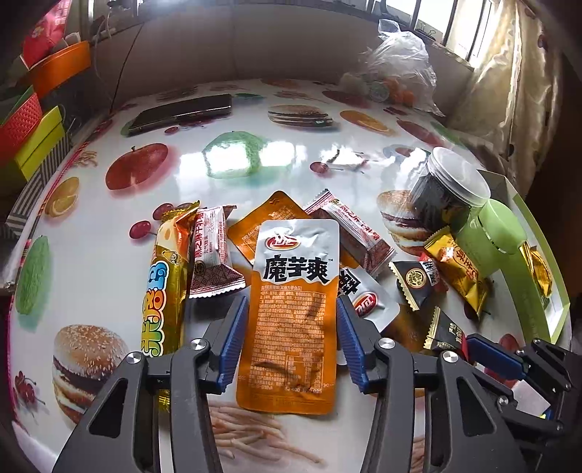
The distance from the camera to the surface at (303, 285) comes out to 0.127 m.
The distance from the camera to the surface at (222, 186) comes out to 0.185 m.
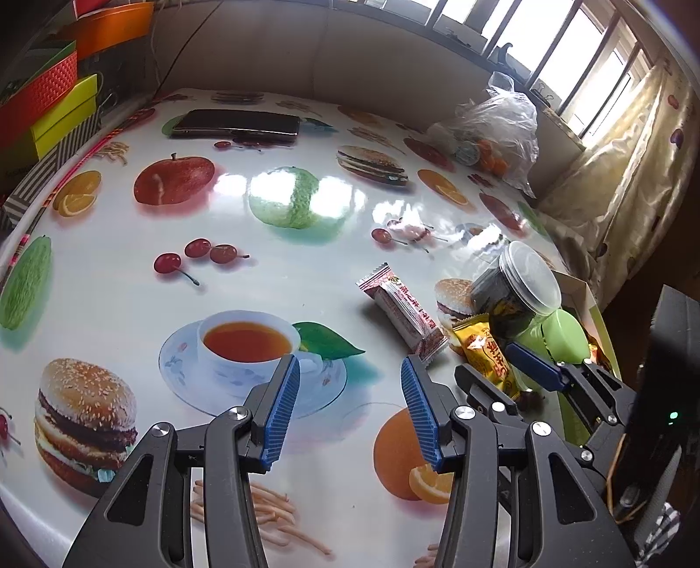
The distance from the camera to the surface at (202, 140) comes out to 0.238 m.
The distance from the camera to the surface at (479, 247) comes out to 0.279 m.
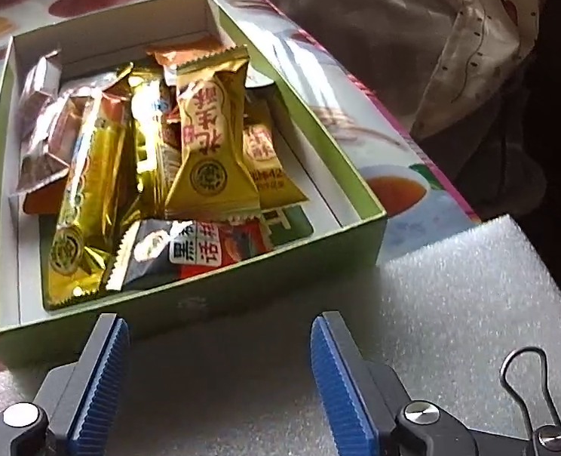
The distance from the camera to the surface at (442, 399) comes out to 0.144 m.
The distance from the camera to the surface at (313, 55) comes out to 0.303 m.
